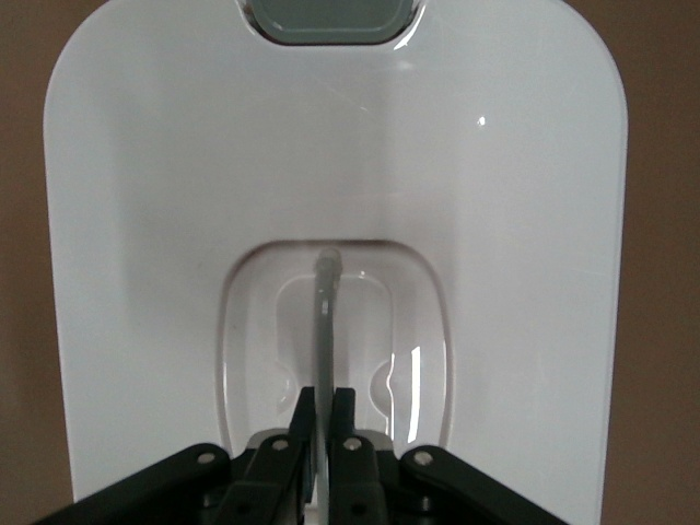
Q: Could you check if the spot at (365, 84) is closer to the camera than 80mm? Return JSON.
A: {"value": false}
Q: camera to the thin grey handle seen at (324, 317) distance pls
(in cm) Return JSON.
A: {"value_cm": 18.3}
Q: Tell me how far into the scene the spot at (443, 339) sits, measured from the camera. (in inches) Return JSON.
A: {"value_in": 7.6}
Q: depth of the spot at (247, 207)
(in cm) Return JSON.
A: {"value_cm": 18.5}
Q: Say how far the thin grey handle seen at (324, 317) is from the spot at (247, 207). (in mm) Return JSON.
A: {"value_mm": 59}
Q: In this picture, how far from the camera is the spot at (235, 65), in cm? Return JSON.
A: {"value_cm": 17.3}
